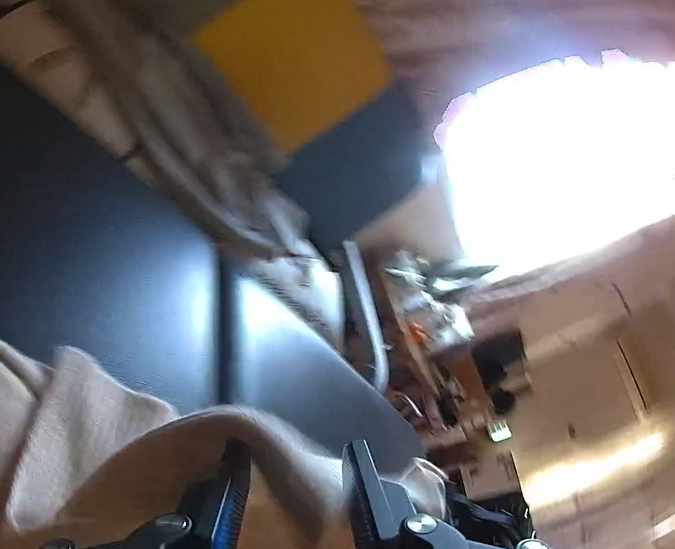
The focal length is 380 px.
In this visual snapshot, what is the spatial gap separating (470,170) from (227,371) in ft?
4.533

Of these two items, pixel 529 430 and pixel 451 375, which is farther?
pixel 529 430

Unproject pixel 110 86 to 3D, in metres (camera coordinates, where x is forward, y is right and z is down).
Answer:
(0.452, -0.319, -0.300)

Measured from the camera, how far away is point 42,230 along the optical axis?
19.3 centimetres

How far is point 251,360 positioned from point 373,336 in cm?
66.5

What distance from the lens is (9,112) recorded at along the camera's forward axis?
191mm

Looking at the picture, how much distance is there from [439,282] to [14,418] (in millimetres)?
1757

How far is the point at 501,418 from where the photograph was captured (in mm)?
2517

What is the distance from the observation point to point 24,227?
0.589ft

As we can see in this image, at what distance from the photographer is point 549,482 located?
7.974 feet

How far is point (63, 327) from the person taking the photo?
18.1cm

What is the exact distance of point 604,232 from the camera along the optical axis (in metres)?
1.596

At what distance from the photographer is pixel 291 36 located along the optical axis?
2.353 feet

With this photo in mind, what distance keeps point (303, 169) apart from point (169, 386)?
779 mm

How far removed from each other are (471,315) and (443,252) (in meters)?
0.360

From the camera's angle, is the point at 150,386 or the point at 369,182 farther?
the point at 369,182

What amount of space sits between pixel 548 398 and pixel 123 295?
3272 mm

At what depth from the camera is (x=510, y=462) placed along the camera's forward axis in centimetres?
261.3

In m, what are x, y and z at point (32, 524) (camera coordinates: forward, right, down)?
(0.093, -0.123, 0.095)

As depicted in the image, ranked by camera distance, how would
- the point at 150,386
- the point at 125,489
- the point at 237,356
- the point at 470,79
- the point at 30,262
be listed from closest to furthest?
the point at 125,489 < the point at 30,262 < the point at 150,386 < the point at 237,356 < the point at 470,79

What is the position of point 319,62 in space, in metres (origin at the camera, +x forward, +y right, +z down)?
(0.784, -0.027, -0.487)

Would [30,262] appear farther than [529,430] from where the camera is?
No

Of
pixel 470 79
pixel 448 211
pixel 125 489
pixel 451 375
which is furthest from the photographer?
pixel 451 375
